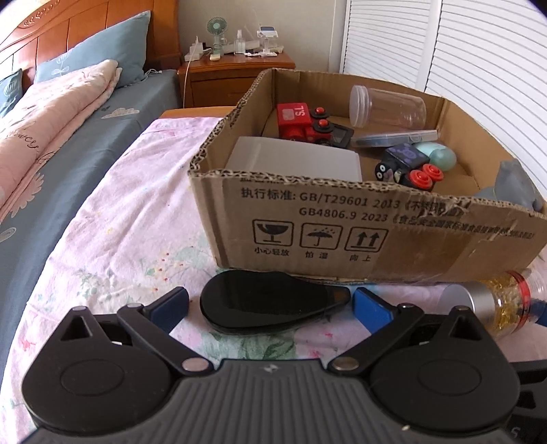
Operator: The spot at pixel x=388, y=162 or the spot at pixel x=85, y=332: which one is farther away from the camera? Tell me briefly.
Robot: The spot at pixel x=388, y=162 is the more distant one.
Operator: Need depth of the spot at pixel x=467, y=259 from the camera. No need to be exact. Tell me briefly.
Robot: The depth is 123 millimetres.
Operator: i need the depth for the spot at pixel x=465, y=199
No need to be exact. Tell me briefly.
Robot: That's 96 millimetres.
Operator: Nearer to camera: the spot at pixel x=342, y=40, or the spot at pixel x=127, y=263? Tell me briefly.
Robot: The spot at pixel x=127, y=263 is in front.
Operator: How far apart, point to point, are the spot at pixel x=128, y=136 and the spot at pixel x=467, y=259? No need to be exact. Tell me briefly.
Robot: Roughly 688 millimetres.
